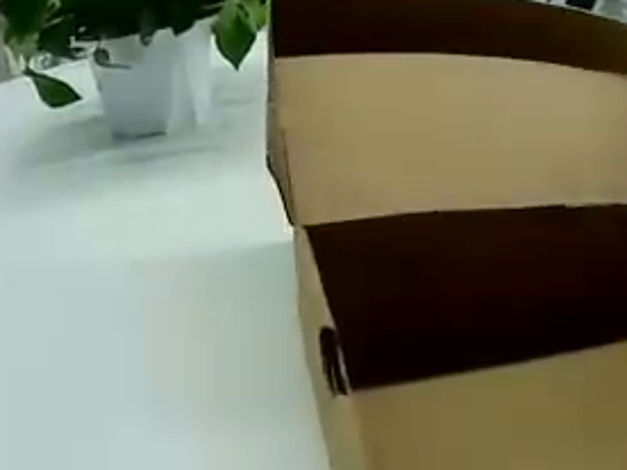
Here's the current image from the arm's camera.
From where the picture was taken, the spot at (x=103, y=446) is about 22 cm away.
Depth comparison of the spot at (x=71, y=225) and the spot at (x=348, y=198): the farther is the spot at (x=71, y=225).
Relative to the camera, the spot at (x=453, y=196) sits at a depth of 22 cm.
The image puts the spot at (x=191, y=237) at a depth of 37 cm.
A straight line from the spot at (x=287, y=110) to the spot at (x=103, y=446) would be 20 cm long.
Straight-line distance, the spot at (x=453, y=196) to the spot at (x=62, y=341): 26 cm.
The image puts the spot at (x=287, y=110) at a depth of 26 cm.
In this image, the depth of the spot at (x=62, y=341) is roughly 28 cm.
